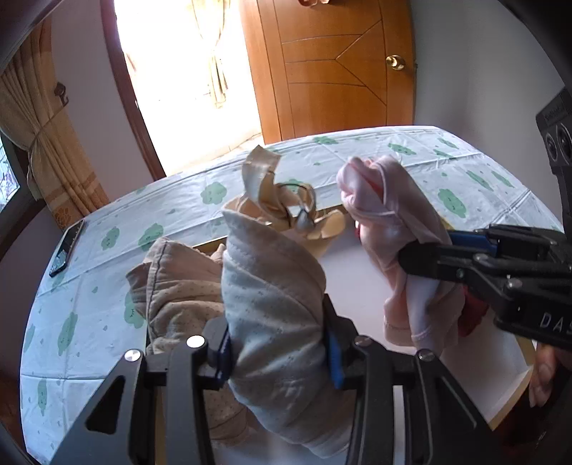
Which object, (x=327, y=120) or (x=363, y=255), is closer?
(x=363, y=255)

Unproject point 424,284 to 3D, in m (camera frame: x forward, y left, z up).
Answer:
(0.093, -0.074, -0.020)

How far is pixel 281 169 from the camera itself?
30.0 centimetres

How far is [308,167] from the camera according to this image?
0.964 feet

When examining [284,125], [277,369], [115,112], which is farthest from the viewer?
[284,125]

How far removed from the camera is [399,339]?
11.6 centimetres

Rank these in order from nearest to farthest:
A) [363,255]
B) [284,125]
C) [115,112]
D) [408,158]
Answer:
[363,255] → [408,158] → [115,112] → [284,125]

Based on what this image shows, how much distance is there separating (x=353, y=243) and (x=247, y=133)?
2.203 meters

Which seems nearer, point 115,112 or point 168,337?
point 168,337

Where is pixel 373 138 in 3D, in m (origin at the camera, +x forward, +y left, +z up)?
(0.354, -0.177, 0.202)

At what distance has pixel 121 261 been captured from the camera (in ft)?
0.699

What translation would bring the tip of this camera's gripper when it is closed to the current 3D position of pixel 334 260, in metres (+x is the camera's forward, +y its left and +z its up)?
(0.044, -0.044, 0.022)

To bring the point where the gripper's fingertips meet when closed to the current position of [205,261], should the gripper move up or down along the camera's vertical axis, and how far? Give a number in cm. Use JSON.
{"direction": "up", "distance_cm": 2.5}

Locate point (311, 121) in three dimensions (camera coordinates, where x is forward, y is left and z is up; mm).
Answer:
(841, -137, 538)

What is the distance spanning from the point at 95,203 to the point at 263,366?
2.694ft

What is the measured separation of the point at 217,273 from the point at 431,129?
58.7cm

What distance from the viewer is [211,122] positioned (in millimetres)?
1710

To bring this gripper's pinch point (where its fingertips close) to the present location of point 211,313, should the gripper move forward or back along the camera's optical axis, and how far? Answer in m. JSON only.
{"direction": "back", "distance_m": 0.022}

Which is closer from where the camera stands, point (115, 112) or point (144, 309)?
point (144, 309)

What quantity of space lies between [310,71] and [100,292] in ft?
3.066

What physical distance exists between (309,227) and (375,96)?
29.87 inches

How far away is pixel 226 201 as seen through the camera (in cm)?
26.1

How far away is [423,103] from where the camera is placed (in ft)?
1.636

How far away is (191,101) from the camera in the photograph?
1.483 m

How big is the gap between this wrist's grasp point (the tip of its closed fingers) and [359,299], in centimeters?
5.9

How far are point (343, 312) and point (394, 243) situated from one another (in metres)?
0.067

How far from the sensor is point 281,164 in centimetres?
30.9
